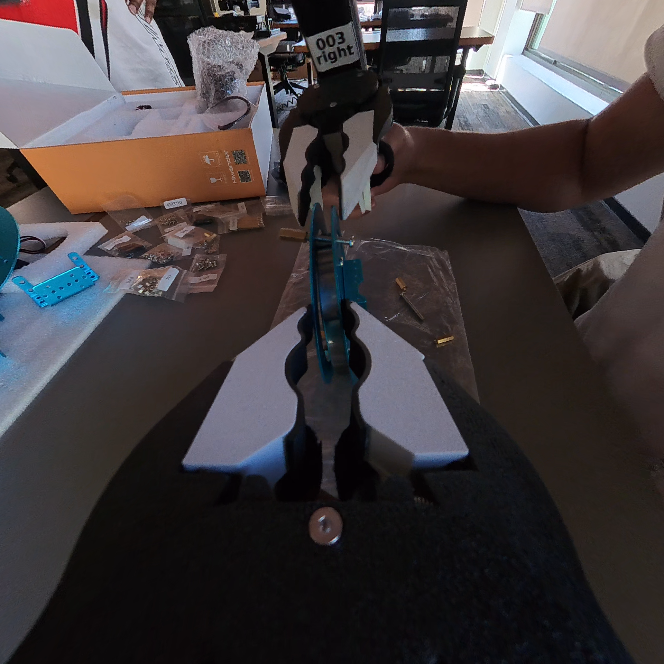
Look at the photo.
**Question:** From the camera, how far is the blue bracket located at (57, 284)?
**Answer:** 27.3cm

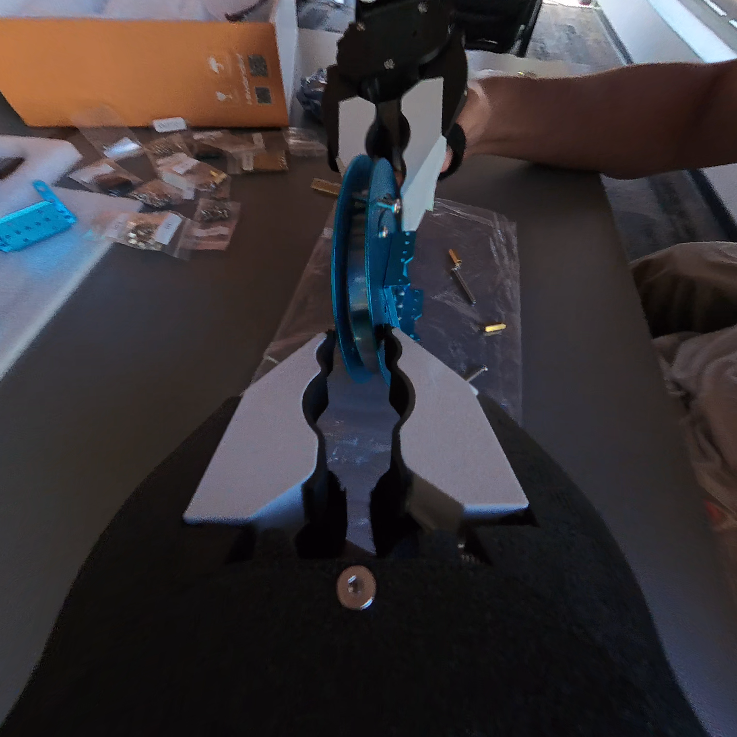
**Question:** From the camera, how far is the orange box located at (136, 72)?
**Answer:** 31.4cm

